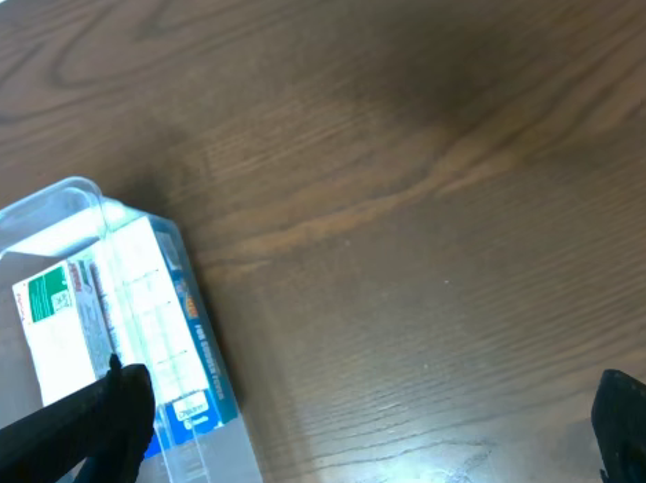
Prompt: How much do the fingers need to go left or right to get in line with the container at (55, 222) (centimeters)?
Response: left 21.8 centimeters

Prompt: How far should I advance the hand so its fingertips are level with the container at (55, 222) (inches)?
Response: 8.2 inches

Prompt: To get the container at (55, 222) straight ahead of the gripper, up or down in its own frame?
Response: down

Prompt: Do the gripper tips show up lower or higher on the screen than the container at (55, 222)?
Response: lower

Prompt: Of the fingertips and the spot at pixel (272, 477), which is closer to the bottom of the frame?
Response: the spot at pixel (272, 477)

